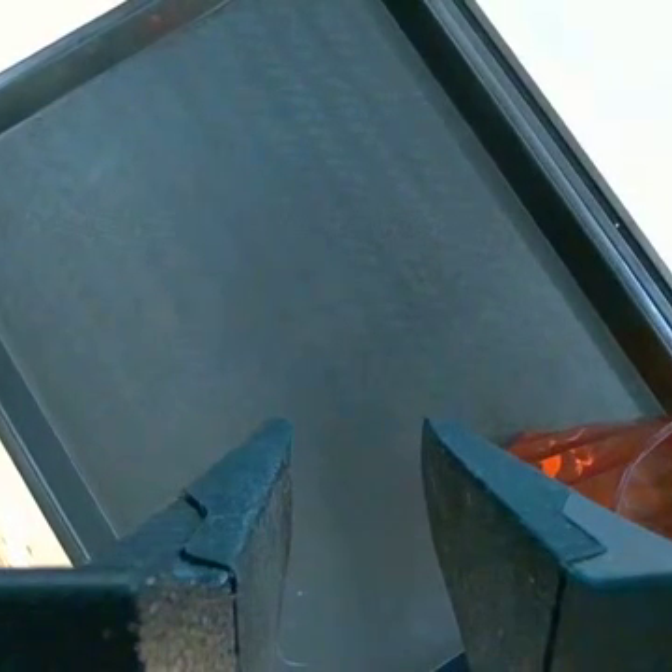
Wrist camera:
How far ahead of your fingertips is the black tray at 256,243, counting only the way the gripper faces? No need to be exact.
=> The black tray at 256,243 is 28 centimeters ahead.
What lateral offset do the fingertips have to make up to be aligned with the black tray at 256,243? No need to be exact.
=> From here, 4 centimeters to the left.
